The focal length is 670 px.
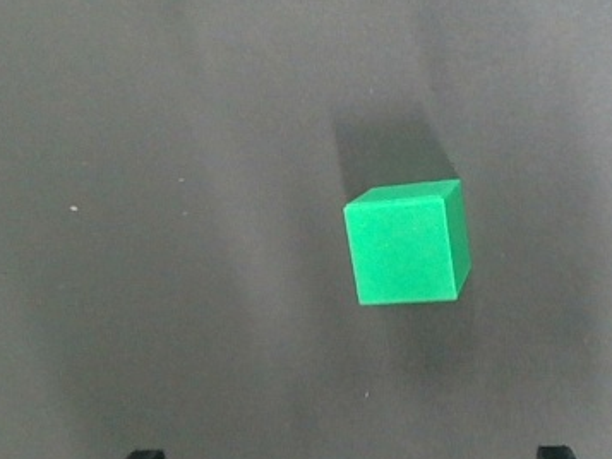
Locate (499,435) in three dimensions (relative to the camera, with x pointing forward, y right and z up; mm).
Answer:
(251, 76, -81)

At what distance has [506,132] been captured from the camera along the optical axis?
227 mm

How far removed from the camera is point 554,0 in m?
0.213

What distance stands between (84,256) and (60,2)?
102 mm

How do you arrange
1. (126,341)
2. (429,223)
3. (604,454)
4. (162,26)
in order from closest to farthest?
1. (429,223)
2. (604,454)
3. (162,26)
4. (126,341)

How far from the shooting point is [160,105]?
0.889 ft

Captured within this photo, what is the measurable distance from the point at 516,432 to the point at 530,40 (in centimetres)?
14.7

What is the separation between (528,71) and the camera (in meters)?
0.220

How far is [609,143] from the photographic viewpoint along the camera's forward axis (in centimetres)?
21.6

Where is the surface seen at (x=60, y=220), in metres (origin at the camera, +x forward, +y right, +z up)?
(0.297, -0.102, 0.004)

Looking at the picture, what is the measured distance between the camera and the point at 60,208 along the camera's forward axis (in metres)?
0.295

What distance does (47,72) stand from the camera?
0.281m

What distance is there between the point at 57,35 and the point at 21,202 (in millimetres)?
74

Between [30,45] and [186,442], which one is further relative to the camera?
[186,442]

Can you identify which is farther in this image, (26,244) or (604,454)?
(26,244)

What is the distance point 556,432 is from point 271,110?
0.540 ft

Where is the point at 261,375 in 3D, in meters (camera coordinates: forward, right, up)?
(0.282, -0.018, -0.061)

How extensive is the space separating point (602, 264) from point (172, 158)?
0.170m

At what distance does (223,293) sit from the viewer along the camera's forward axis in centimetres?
28.0

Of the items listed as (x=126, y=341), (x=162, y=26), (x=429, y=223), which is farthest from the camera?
(x=126, y=341)

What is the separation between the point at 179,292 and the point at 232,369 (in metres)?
0.039

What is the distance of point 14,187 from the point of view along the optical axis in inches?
11.84

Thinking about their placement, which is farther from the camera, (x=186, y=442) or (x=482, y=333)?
(x=186, y=442)
